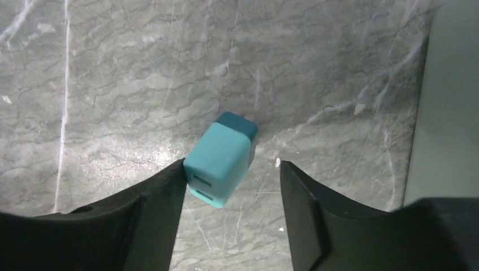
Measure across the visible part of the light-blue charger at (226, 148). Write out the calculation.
Physical span: about 5.7 cm
Opposite edges: (195, 196), (246, 120)
Span in pixels = sqrt((246 - 195)^2 + (196 - 120)^2) = 92 px
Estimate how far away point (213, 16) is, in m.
0.153
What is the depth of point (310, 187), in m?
0.097
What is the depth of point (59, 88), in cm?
15.7
